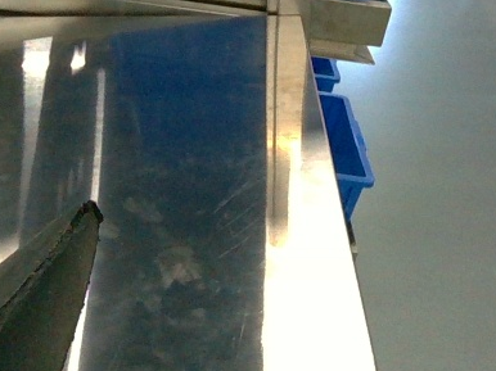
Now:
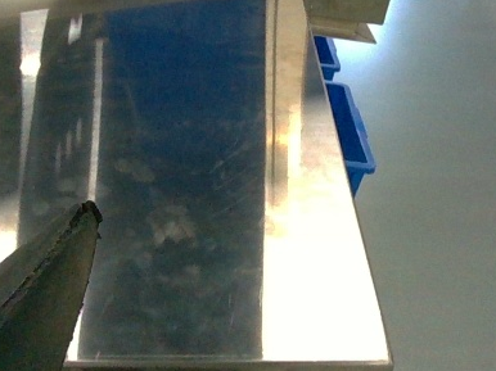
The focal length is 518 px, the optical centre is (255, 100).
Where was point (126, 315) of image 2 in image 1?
[137, 358]
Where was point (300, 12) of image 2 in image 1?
[299, 39]
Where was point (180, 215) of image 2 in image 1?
[186, 256]
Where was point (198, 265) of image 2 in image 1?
[204, 308]
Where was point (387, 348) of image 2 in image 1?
out of view
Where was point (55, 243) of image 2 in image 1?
on the gripper
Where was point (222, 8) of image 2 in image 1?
[225, 35]
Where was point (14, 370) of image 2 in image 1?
on the gripper
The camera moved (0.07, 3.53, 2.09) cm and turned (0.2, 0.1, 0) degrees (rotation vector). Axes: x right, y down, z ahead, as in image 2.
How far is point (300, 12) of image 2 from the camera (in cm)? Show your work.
Match in image 1: (299, 39)
Lens distortion: small
Without the rotation = (299, 39) rotated by (-0.2, -0.1, 0) degrees = (298, 41)
Shift in y = 41 - 12 = 29 px
Pixels from centre = 41 - 100 = -59 px
Depth = (focal length * move down - pixels from centre * move ahead) / shift = (518 * 3.53 - (-59) * 2.09) / 29 = (1828.54 - (-123.31)) / 29 = 1951.85 / 29 = 67.3 cm
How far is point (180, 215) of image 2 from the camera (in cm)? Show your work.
Match in image 1: (186, 256)
Lens distortion: small
Without the rotation = (186, 256) rotated by (-0.2, -0.1, 0) degrees = (185, 258)
Shift in y = 258 - 215 = 43 px
Pixels from centre = 258 - 100 = 158 px
Depth = (focal length * move down - pixels from centre * move ahead) / shift = (518 * 3.53 - 158 * 2.09) / 43 = (1828.54 - 330.22) / 43 = 1498.32 / 43 = 34.8 cm
